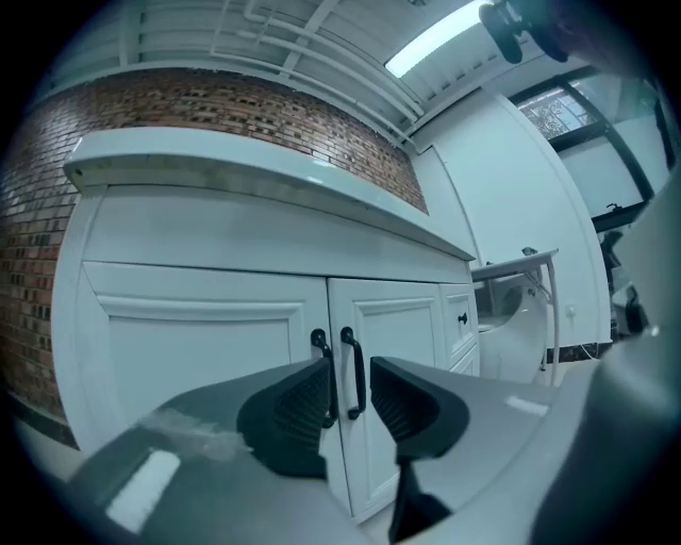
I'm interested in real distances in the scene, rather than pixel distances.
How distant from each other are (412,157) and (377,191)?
2.07 m

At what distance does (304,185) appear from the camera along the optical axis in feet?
0.54

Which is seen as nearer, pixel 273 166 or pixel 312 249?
pixel 273 166

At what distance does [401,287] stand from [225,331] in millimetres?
260

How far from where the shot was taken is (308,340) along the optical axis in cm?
16.4

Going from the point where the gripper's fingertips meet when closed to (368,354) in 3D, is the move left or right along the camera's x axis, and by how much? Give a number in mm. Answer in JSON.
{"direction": "right", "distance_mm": 27}

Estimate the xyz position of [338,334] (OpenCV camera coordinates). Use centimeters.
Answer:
(-0.6, 7.2, 18.7)

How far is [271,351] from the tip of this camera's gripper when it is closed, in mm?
86

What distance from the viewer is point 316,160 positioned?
0.17m

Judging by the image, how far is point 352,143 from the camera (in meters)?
1.06

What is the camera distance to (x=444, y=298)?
366 mm

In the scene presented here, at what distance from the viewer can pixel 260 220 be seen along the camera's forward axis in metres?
0.16

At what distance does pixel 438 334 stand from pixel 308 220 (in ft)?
1.17

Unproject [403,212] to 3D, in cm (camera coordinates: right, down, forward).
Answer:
(10.6, -11.2, 26.4)

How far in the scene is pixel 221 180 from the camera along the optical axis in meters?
0.13

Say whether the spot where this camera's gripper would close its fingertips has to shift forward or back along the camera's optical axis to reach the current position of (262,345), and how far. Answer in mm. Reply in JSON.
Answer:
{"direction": "forward", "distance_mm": 27}

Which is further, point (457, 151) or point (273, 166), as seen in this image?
point (457, 151)

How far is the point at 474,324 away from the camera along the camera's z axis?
1.602 ft

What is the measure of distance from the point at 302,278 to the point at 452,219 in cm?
164.0

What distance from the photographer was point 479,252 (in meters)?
1.11

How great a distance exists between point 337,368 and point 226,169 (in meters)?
0.25

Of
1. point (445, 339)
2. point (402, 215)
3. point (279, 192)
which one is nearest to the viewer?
point (279, 192)

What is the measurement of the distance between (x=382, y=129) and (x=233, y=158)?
7.159 ft

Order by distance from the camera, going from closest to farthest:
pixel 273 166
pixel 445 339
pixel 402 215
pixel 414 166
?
pixel 273 166 < pixel 402 215 < pixel 445 339 < pixel 414 166

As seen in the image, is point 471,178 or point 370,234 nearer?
point 370,234

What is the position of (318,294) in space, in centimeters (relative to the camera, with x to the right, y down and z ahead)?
(-2.9, 2.2, 18.4)

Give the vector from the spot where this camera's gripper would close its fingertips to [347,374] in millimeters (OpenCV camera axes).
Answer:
(-3, 70, 73)
